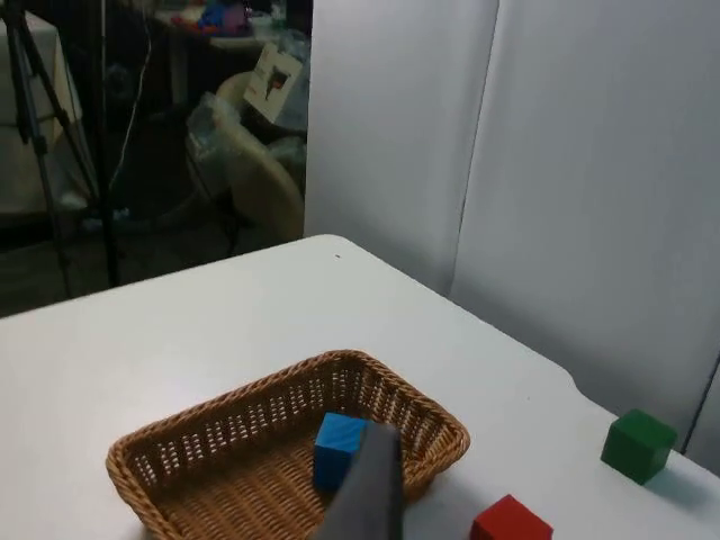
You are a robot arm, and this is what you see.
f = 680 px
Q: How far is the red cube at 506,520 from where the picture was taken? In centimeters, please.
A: 59 cm
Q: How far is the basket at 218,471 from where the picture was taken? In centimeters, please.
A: 67 cm
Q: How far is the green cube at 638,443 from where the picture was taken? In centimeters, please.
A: 69 cm
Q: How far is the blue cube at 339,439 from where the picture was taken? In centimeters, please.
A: 64 cm
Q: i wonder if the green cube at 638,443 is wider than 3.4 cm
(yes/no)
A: Yes
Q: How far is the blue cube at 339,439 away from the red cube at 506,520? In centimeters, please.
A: 16 cm
